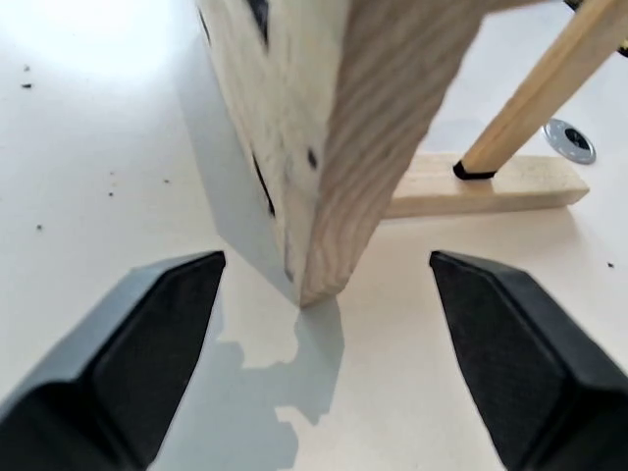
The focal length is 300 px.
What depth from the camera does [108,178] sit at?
160 millimetres

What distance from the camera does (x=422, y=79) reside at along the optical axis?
0.06m

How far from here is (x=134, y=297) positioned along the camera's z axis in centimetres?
6.3

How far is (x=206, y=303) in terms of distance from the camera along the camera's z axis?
0.09 m

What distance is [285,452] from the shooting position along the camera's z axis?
0.386ft

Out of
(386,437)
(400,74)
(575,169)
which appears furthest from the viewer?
(575,169)

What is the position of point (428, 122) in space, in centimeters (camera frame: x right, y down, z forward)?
(2.6, -3.0, 7.1)

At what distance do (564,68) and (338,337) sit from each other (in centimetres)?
16.1

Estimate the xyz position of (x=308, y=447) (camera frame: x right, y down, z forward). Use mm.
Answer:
(-4, 80, 120)

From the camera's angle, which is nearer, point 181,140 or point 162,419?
point 162,419

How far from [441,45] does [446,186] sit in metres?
0.14

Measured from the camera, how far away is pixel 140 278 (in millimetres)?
69

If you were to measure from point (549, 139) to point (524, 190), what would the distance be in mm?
124

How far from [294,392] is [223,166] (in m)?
0.13

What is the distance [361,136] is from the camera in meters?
0.07

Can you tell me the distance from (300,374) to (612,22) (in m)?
0.20

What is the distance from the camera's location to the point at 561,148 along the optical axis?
10.71 inches

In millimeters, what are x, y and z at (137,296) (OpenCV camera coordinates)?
(-38, 10, 63)

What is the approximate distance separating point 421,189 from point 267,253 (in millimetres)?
97

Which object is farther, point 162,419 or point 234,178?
point 234,178

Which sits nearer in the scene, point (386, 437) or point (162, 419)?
point (162, 419)

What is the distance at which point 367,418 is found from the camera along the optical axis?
129 mm

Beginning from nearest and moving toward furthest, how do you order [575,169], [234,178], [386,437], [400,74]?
1. [400,74]
2. [386,437]
3. [234,178]
4. [575,169]
